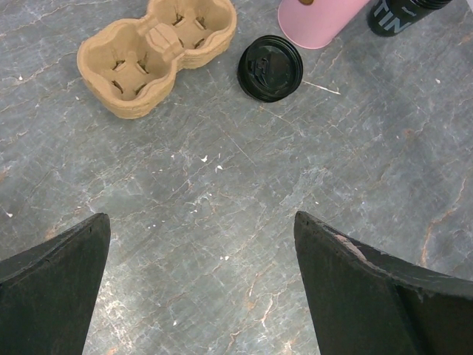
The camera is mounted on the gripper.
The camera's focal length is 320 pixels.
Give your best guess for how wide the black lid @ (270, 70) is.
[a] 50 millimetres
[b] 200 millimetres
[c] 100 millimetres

[c] 100 millimetres

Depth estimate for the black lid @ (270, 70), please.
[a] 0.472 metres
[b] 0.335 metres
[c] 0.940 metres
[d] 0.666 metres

[a] 0.472 metres

